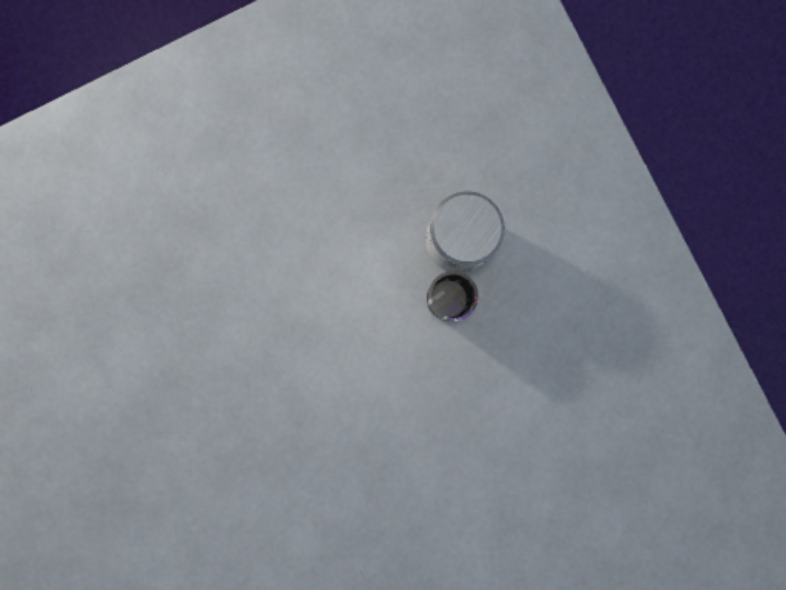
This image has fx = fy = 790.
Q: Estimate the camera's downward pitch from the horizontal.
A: Approximately 88°
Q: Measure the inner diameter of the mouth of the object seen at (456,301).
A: Approximately 0.045m
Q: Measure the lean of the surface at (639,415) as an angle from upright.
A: Approximately 90°
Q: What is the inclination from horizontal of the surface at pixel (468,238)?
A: Approximately 0°
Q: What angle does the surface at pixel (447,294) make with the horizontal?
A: Approximately 0°
